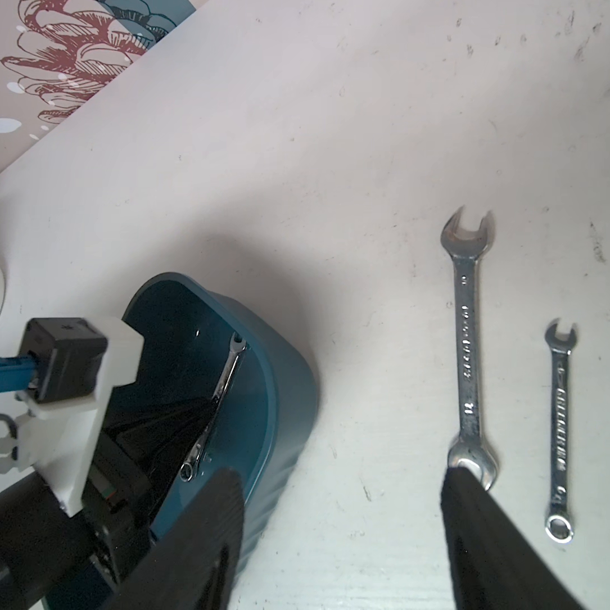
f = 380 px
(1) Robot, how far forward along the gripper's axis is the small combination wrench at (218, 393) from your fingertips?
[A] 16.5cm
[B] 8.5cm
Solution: [A] 16.5cm
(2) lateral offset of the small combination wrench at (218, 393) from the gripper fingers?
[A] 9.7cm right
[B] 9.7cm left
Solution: [B] 9.7cm left
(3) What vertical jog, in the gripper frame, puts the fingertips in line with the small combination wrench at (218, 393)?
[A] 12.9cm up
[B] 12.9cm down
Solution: [B] 12.9cm down
